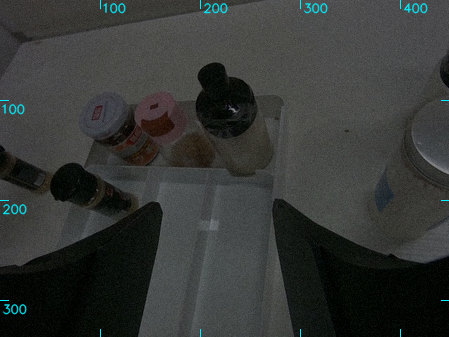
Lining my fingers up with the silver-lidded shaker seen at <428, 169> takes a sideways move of 12.0 cm to the right.
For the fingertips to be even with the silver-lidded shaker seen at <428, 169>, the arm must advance 1.8 cm.
